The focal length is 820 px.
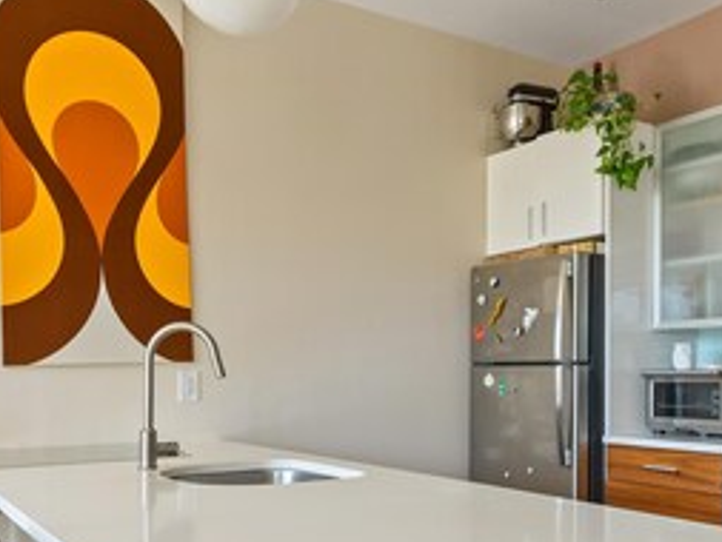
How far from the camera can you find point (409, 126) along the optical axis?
12.3 ft

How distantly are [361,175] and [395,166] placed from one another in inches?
7.2

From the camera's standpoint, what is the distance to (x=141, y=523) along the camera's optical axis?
52.9 inches

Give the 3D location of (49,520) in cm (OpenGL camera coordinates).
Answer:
(-53, -43, -138)

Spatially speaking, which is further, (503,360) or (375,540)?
(503,360)

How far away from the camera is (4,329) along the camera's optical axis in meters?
2.75

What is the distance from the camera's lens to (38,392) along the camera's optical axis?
2798 millimetres

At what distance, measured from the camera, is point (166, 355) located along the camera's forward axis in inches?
119

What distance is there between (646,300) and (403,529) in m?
2.45

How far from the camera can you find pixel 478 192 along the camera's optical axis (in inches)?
155

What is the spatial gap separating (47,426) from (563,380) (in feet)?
6.38

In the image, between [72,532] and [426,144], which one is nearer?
[72,532]

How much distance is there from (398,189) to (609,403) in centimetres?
129

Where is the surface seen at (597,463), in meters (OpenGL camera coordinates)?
(0.96, -0.79, -3.23)

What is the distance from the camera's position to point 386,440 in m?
3.51

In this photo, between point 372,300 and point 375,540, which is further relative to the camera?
point 372,300

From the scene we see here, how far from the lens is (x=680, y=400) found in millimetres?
3157

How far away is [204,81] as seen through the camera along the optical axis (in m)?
3.24

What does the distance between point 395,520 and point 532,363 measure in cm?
218

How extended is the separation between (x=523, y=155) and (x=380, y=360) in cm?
111

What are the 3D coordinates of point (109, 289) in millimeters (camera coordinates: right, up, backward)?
(-875, -79, -2927)
